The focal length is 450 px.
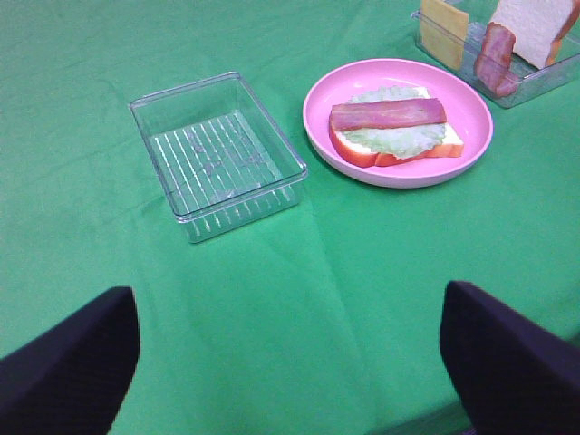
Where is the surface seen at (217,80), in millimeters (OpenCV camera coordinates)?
(-83, -139, 532)

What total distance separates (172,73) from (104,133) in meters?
0.14

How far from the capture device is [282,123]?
54.8 centimetres

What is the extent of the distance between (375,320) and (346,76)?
0.32m

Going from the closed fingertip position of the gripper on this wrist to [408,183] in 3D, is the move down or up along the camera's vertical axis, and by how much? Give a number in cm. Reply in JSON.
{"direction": "up", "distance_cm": 4.6}

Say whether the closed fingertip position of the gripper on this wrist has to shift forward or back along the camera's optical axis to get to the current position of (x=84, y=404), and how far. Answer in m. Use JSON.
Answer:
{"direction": "back", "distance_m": 0.029}

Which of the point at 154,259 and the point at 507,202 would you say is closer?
the point at 154,259

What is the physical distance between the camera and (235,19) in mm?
717

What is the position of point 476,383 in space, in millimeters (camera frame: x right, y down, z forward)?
(43, 42, 103)

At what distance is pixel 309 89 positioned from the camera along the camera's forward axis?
0.59 m

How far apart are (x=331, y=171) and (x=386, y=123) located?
83mm

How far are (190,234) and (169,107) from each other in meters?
0.18

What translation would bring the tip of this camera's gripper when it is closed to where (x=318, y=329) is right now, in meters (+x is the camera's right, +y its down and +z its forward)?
(0.025, 0.078, 0.253)

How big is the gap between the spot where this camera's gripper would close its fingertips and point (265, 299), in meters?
0.28

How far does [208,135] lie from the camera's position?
53.6 cm

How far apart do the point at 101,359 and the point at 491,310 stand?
86 millimetres

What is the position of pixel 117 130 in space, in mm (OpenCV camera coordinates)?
(-207, -82, 545)

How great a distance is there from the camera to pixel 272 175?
0.49 metres

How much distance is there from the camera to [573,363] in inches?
3.09

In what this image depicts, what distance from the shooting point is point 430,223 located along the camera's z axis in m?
0.44

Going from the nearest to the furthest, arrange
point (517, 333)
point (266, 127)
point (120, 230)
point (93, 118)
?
1. point (517, 333)
2. point (120, 230)
3. point (266, 127)
4. point (93, 118)

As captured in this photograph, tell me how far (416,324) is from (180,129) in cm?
34.8

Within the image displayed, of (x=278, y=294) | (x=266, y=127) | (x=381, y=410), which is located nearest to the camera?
(x=381, y=410)

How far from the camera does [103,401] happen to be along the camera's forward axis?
10.0 centimetres

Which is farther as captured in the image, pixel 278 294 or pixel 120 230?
pixel 120 230

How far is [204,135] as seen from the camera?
1.758 feet

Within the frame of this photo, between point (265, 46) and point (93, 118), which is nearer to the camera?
point (93, 118)
